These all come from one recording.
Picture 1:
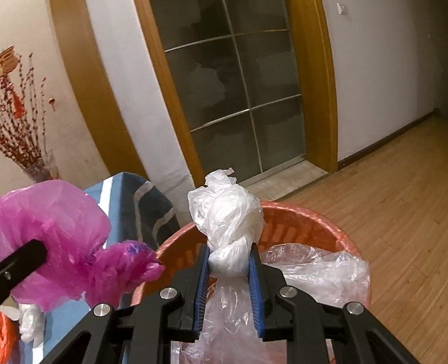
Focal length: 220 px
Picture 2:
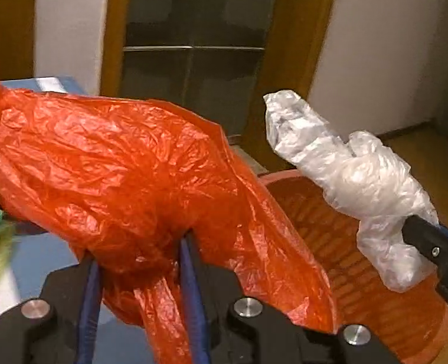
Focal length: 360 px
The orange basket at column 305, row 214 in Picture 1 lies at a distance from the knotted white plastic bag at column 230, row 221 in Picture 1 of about 0.199 metres.
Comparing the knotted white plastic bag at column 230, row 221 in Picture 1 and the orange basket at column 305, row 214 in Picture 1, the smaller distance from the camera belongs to the knotted white plastic bag.
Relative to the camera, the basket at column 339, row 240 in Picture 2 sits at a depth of 0.493 metres.
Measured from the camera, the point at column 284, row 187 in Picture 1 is 1.548 metres away.
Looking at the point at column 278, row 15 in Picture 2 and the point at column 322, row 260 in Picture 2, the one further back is the point at column 278, row 15 in Picture 2.
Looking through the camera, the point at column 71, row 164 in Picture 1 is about 0.846 metres away.
